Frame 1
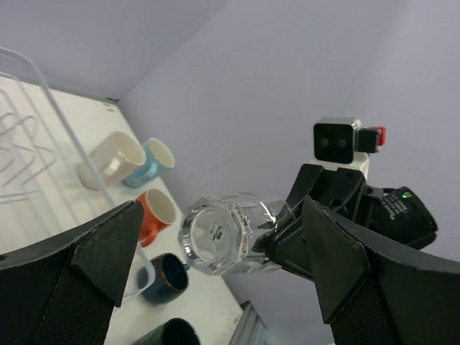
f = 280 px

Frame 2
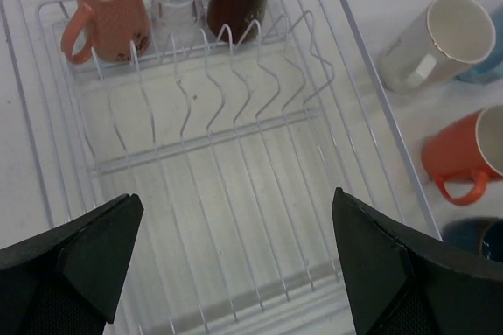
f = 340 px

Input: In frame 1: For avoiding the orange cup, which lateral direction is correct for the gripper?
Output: right
